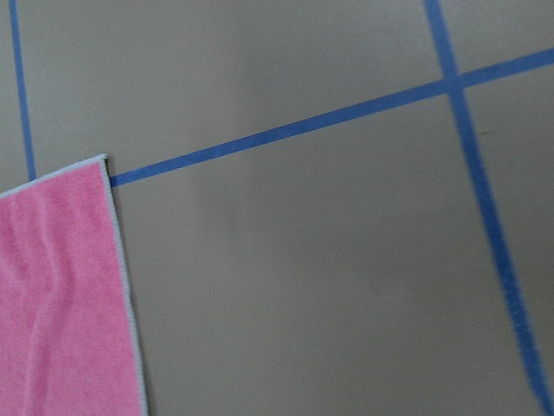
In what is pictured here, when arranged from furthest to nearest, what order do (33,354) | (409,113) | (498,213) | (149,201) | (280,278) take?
(33,354) → (149,201) → (280,278) → (409,113) → (498,213)

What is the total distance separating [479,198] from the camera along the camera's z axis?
0.855 ft

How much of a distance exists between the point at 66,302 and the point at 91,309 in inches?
1.15

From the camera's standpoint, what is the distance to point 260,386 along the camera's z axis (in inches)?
12.01

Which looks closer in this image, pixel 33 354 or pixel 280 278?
pixel 280 278

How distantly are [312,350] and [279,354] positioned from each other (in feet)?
0.09

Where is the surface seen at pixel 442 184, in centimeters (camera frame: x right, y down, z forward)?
(11.2, -1.5, 26.9)

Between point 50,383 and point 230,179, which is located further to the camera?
point 50,383

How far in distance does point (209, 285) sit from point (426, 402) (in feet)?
0.59

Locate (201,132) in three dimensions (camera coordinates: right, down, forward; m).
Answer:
(-0.064, -0.063, 0.338)

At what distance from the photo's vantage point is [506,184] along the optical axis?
0.26m

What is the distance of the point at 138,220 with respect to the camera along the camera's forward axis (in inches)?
13.95

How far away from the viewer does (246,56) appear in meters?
0.33

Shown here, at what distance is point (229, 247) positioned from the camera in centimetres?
32.1

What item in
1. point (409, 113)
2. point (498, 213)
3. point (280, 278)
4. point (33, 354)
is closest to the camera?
point (498, 213)

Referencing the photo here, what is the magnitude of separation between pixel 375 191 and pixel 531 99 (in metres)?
0.11

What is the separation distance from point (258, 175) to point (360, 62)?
11.4 centimetres

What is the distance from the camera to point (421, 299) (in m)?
0.27

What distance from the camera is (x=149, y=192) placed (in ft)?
1.16

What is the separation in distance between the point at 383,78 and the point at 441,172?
0.08 metres

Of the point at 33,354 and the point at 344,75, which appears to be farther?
the point at 33,354

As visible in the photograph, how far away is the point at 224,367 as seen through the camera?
0.32 m

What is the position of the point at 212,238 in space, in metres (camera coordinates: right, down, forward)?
(-0.053, 0.026, 0.327)
